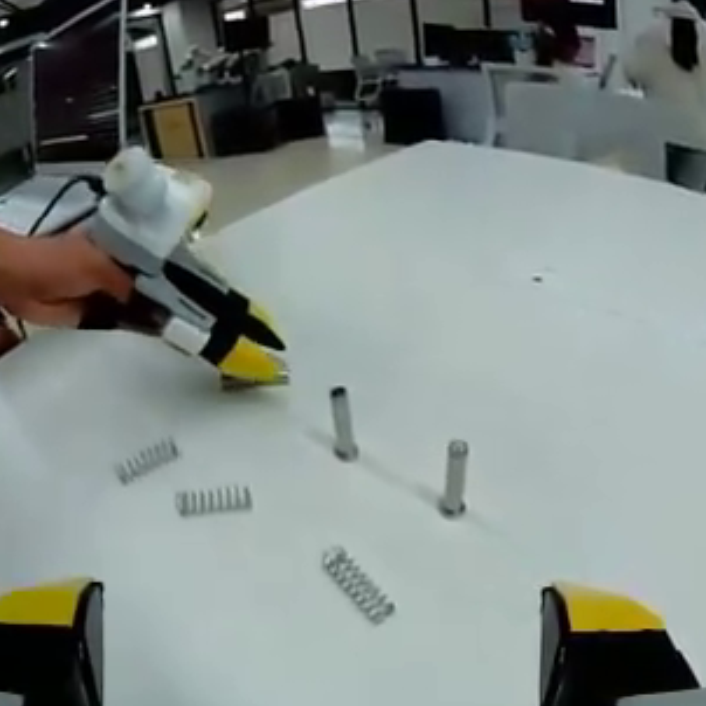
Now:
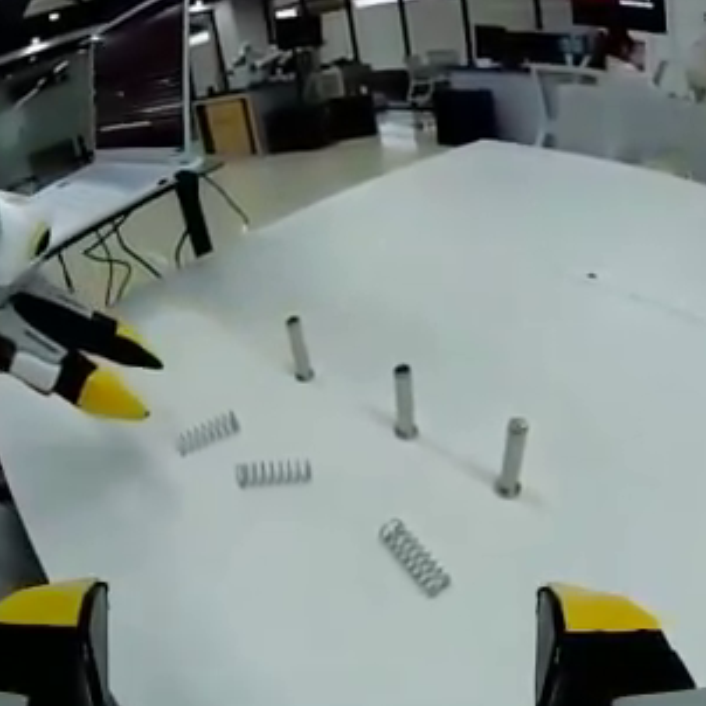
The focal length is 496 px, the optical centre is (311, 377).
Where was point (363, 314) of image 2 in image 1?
[303, 328]
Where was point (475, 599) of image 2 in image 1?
[420, 626]
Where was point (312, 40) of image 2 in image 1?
[259, 42]
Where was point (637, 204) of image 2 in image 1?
[585, 202]
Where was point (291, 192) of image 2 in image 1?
[237, 198]
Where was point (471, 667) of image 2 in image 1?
[419, 693]
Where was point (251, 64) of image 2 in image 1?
[198, 67]
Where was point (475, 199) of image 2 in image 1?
[419, 203]
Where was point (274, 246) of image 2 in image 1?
[215, 258]
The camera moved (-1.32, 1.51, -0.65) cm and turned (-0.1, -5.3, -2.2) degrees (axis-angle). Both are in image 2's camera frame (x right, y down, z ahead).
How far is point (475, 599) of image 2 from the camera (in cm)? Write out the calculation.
Same point in image 1: (420, 626)
Lens distortion: too large to triangulate
Depth by eye ≈ 23.9 cm
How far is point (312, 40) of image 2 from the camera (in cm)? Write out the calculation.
Same point in image 1: (259, 42)
Lens distortion: too large to triangulate
Depth by eye ≈ 461.4 cm
